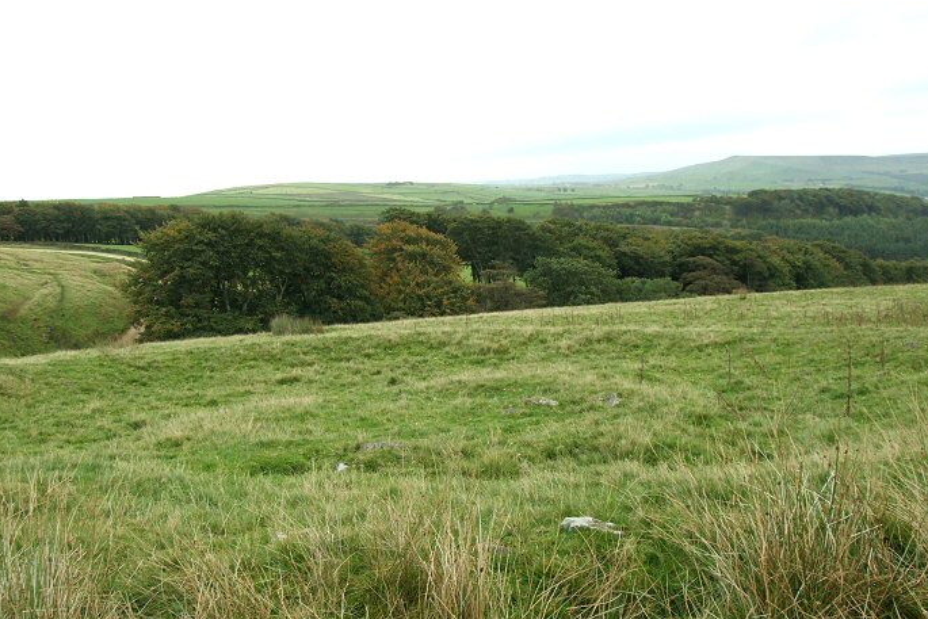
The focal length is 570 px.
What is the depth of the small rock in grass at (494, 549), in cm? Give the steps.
Edge pixels: (478, 543), (511, 553)
Actual size ≈ 20.6 cm
Size in pixels = √((511 − 478)² + (553 − 543)²) = 34 px
Depth = focal length × actual size / size in pixels = 570 × 20.6 / 34 = 345.4 cm
